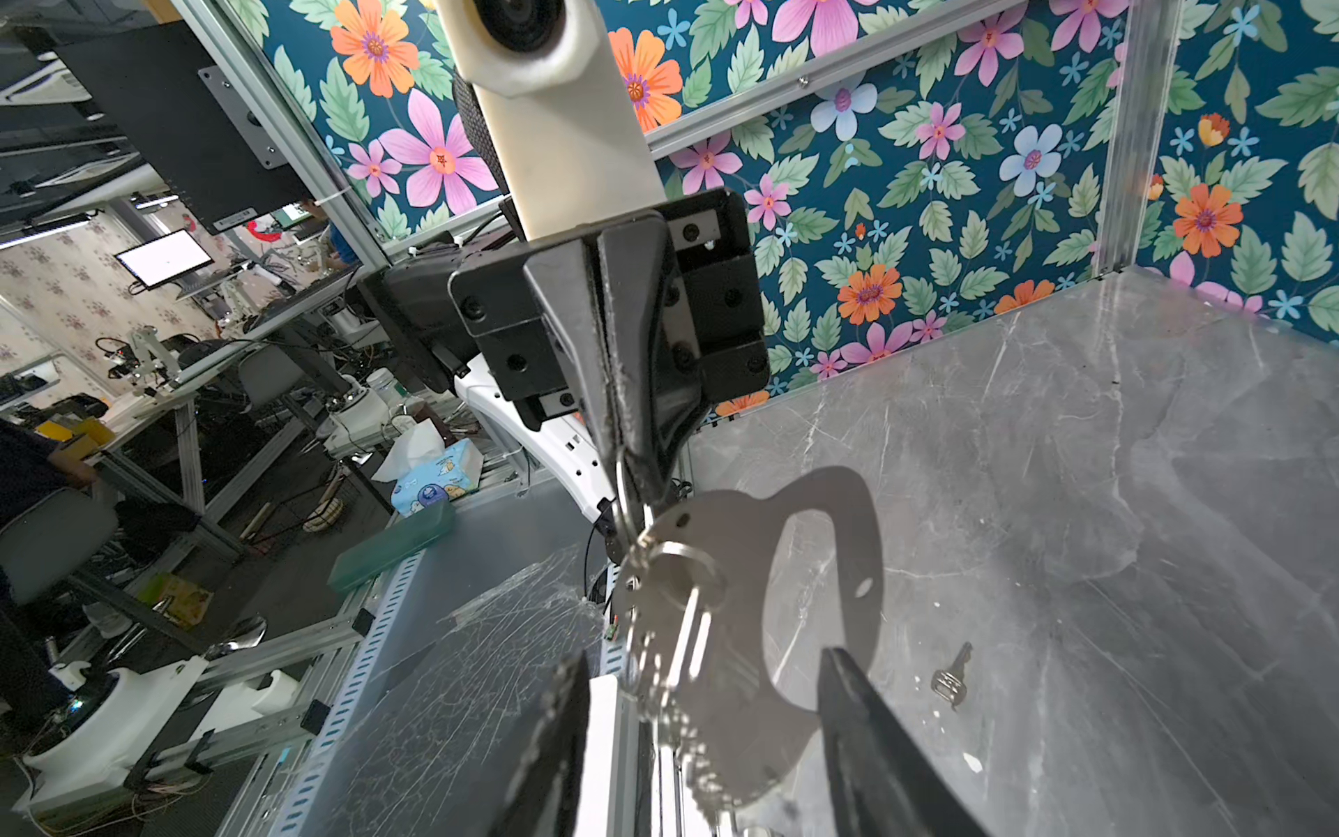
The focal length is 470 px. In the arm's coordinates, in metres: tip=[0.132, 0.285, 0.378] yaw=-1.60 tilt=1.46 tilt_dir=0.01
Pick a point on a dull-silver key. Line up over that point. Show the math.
Dull-silver key: at (950, 681)
Spot straight below the gripper: below the picture
Gap right in the picture ≈ 0.106 m
Gap up in the picture ≈ 0.155 m
Picture right, in the arm's axes = (cos(yaw), sin(yaw)) = (cos(-1.60), sin(-1.60)) = (-0.029, -1.000)
Picture up, in the arm's axes = (-sin(yaw), cos(yaw)) = (1.000, -0.029)
Move = gap right · picture right + gap up · picture up = 0.106 · (-0.029, -1.000) + 0.155 · (1.000, -0.029) = (0.152, -0.110) m
Goal = tip + move = (0.132, 0.285) + (0.152, -0.110) = (0.284, 0.175) m
Length of the move = √(0.152² + (-0.110)²) = 0.188 m
Lined up already (within 0.02 m)? 0.188 ≥ 0.02, so no
